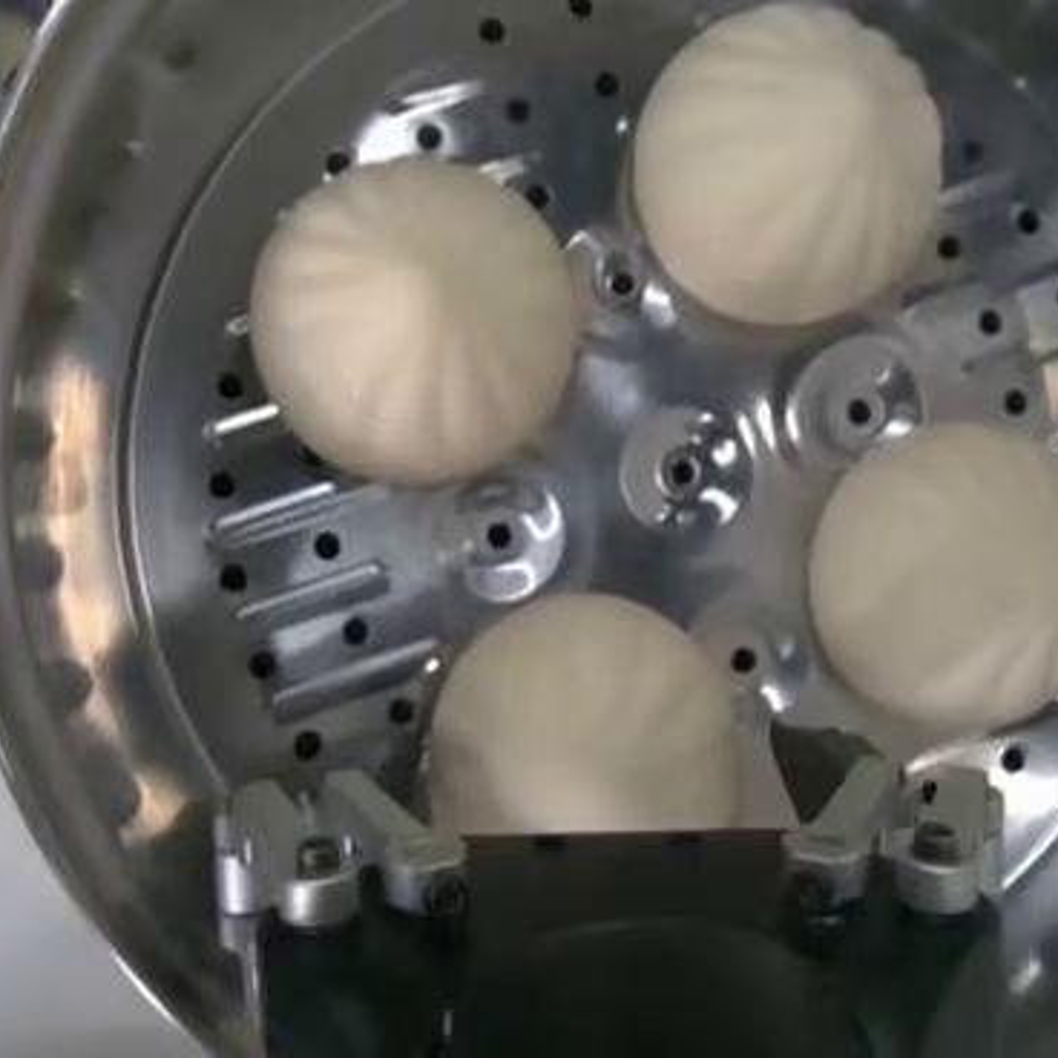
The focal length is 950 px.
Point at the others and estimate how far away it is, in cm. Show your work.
Location: (412, 320)
Opposite edges: (324, 184), (506, 456)
Size in the image = sqrt((506 - 324)^2 + (456 - 184)^2) = 327 px
Actual size: about 7.0 cm
Depth = focal length * actual size / size in the image = 950 * 7.0 / 327 = 20.3 cm
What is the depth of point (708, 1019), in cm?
11.5
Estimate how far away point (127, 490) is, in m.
0.226
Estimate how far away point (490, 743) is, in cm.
23.4
